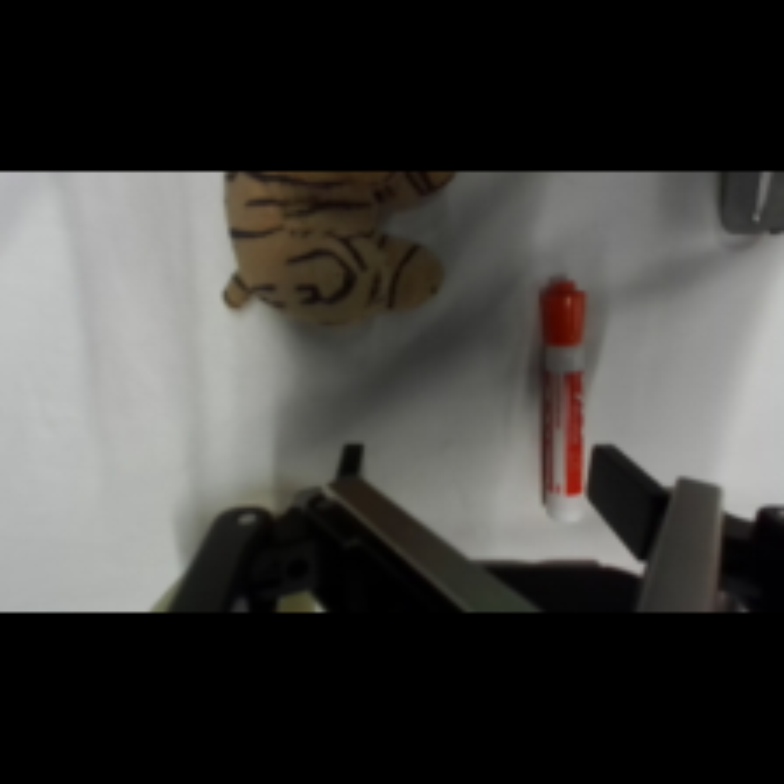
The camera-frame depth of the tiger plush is 13.1cm.
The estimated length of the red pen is 12.7cm.
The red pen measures 1.8cm across.
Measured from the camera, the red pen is 21.2cm away.
